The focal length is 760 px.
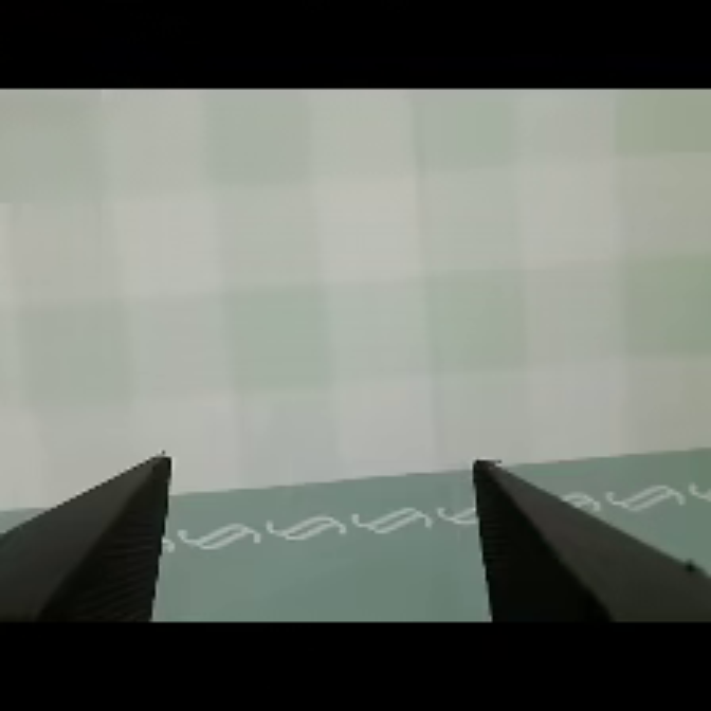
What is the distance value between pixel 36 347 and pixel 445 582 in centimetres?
18.8

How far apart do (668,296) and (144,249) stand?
0.206 m

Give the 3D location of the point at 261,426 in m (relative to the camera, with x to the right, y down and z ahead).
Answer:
(-0.027, 0.023, 0.301)

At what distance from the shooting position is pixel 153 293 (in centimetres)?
29.2

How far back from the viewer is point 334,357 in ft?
0.980

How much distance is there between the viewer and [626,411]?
0.307 meters

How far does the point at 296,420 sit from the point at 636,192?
160 mm

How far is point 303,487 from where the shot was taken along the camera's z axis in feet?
1.000

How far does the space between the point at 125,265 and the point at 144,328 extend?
0.082ft

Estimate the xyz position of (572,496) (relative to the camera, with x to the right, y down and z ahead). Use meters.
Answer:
(0.099, 0.053, 0.311)

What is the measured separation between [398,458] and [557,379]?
0.071 metres

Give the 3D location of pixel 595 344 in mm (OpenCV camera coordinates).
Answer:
(105, -9, 303)

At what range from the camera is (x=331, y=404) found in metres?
0.301

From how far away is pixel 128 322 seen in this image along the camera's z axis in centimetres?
29.3

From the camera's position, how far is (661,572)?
0.267 feet

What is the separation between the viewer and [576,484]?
0.310 meters

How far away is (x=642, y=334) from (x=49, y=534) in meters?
0.268

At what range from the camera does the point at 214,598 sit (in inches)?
12.09
